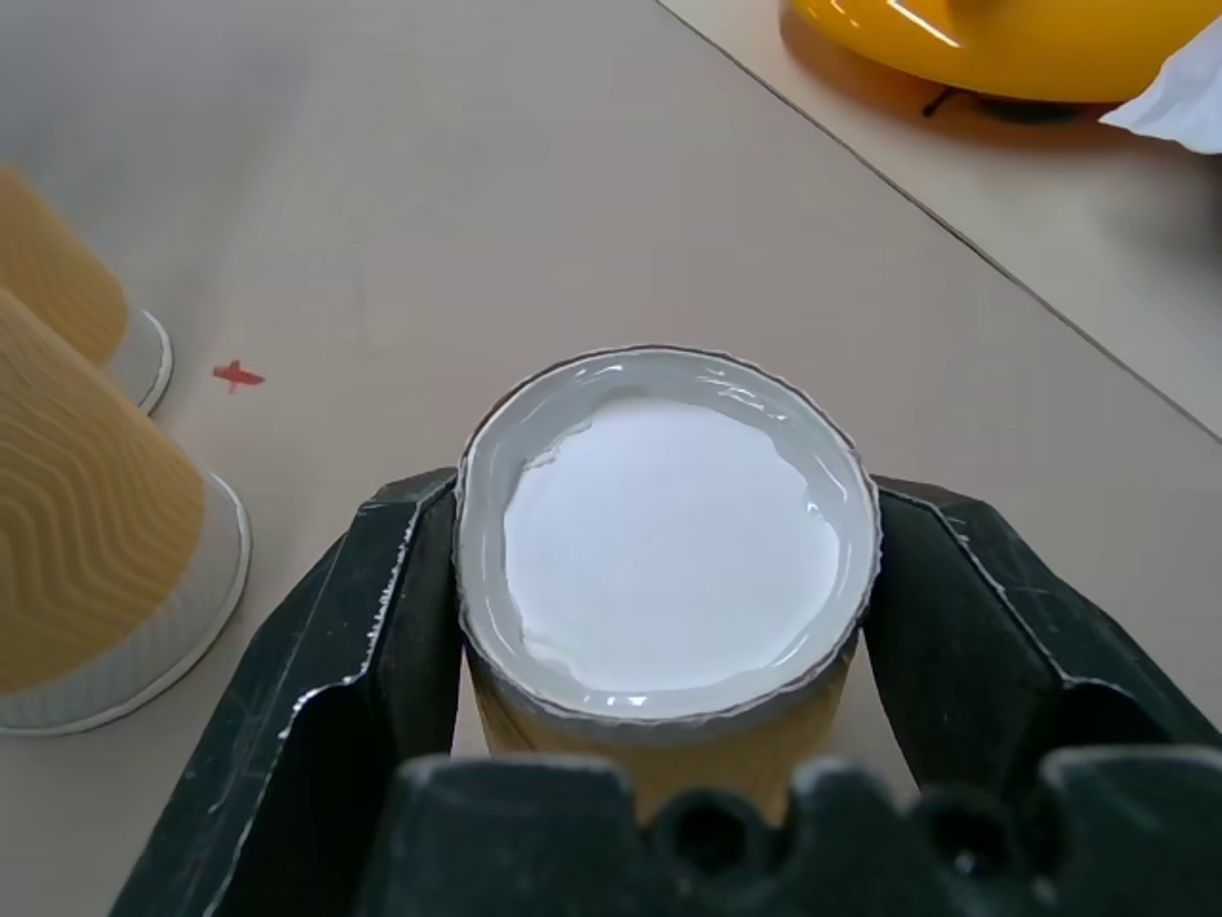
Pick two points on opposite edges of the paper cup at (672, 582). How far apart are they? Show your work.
True size ≈ 4.4 cm
Opposite edges: (459, 571), (867, 593)
Size in pixels = sqrt((867 - 459)^2 + (593 - 571)^2) = 409 px
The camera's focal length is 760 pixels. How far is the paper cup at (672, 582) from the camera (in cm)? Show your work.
Distance = focal length * true size / size in pixels = 760 * 4.4 / 409 = 8.2 cm
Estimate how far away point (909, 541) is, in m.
0.084
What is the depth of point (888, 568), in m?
0.088
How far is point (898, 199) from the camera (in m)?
0.261
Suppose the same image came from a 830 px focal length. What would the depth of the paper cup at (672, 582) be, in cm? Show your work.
Distance = focal length * true size / size in pixels = 830 * 4.4 / 409 = 8.9 cm
